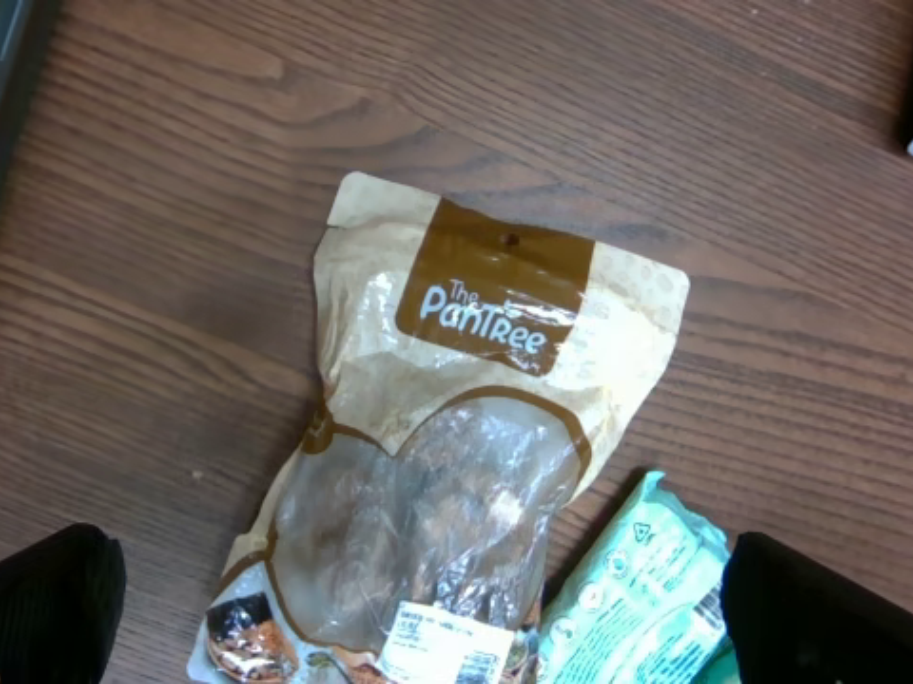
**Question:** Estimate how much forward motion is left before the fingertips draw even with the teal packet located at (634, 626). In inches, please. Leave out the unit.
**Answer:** 4.6

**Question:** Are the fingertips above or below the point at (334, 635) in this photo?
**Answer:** above

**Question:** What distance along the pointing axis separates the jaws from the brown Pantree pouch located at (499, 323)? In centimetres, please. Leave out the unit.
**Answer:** 15.8

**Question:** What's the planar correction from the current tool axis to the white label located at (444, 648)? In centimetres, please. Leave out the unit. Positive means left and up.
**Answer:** (-1.2, -14.8)

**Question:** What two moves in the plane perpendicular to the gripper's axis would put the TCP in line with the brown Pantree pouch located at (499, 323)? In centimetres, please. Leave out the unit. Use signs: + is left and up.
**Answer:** (-3.5, -3.1)

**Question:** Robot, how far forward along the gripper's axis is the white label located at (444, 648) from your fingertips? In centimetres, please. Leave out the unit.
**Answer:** 9.8

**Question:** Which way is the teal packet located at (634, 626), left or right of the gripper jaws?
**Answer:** right

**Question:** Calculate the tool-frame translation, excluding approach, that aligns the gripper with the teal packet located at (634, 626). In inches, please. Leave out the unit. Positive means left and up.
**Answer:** (-3.8, -6.2)

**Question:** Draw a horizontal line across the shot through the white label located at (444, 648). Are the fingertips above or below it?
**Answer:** above

